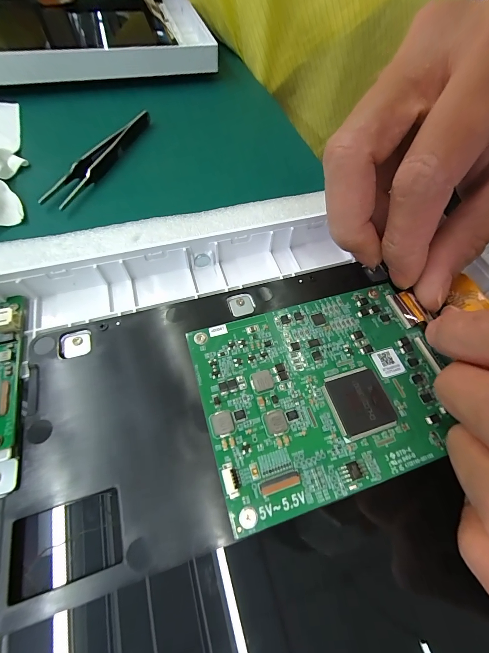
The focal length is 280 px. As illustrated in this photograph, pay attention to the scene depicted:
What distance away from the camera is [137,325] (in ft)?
0.379

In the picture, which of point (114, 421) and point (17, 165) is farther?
point (17, 165)

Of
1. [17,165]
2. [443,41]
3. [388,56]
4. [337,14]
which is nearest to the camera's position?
[443,41]

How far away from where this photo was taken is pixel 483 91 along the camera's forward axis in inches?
3.16

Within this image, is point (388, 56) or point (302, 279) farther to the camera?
point (388, 56)

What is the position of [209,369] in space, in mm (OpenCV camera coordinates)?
(-13, 16, 104)

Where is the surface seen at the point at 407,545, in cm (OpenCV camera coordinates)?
(6.5, 8.7, 11.0)

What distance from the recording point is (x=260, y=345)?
0.110m

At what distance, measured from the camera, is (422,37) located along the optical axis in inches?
3.57

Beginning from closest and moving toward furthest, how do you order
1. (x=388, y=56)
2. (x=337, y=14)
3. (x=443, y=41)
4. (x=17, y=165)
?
(x=443, y=41)
(x=17, y=165)
(x=337, y=14)
(x=388, y=56)

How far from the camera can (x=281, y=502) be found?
3.36 inches

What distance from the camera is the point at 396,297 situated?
0.124 metres

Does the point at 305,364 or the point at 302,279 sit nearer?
the point at 305,364

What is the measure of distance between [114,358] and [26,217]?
0.406 feet

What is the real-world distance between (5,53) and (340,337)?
32.3 cm

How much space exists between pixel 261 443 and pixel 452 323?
0.245ft

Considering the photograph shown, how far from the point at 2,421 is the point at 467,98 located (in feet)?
0.599

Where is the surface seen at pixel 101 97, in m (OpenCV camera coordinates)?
(-0.129, -0.205, 0.249)

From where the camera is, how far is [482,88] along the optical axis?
80 millimetres

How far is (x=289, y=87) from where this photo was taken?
0.299 meters

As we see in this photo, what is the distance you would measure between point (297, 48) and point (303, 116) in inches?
2.30

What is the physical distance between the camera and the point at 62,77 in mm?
232

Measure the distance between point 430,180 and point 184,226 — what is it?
0.117 meters
